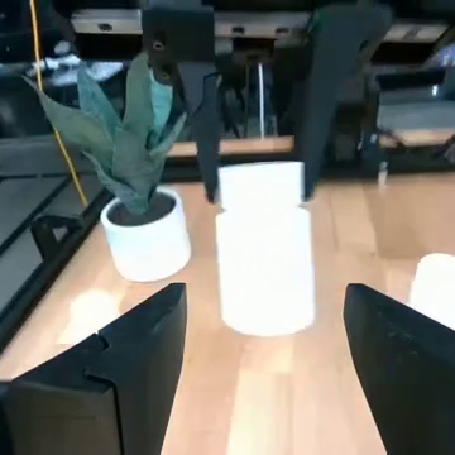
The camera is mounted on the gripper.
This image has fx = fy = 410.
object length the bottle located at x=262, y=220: 7 cm
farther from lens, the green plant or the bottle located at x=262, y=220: The green plant
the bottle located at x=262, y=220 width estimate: 4 cm
